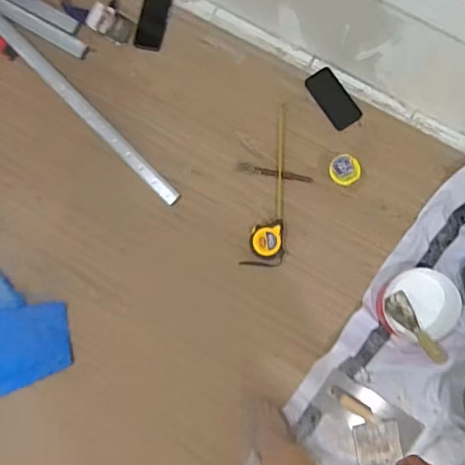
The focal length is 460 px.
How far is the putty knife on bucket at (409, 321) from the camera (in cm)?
112.4
